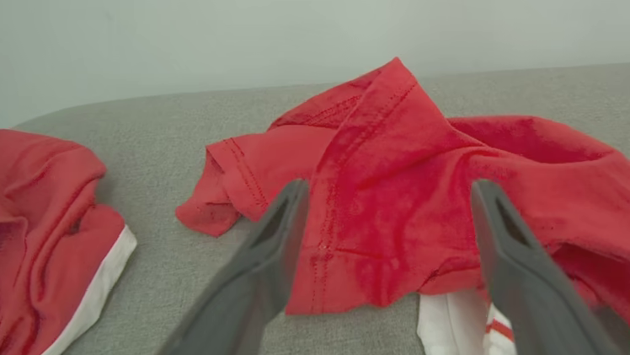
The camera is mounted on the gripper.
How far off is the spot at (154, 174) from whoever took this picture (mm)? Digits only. 308
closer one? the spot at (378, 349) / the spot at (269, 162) spot at (378, 349)
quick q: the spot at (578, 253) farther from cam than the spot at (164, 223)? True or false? false
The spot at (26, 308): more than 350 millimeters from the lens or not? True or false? false
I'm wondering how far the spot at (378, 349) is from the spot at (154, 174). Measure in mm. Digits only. 197
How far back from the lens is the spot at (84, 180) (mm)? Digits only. 262
